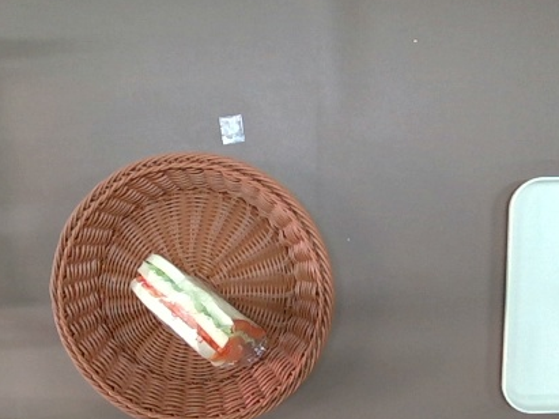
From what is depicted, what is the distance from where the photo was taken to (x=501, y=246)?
0.60 meters

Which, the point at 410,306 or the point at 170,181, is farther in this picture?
the point at 410,306

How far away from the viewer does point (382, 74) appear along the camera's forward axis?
1.940 ft

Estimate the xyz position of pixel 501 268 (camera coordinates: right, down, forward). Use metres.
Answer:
(0.246, 0.067, 0.597)

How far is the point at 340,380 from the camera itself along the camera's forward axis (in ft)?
1.96

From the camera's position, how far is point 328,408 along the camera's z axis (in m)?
0.60

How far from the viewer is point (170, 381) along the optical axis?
0.58 meters

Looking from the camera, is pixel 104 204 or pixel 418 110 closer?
pixel 104 204

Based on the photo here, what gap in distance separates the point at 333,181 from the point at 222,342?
0.731 feet

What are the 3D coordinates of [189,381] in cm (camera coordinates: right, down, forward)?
(-10.3, 19.7, 58.4)

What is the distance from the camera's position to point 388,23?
23.23 inches

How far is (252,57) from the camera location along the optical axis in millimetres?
589

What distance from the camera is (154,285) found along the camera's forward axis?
0.54 metres

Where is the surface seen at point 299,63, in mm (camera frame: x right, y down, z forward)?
(21, -156, 590)

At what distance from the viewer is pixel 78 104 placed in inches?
23.17

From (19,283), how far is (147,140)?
0.23m

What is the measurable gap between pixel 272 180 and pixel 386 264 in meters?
0.17

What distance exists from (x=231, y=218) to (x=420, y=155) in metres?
0.22

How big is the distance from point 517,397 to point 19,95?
65.7cm

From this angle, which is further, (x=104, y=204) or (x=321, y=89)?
(x=321, y=89)

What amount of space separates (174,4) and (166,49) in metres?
0.05
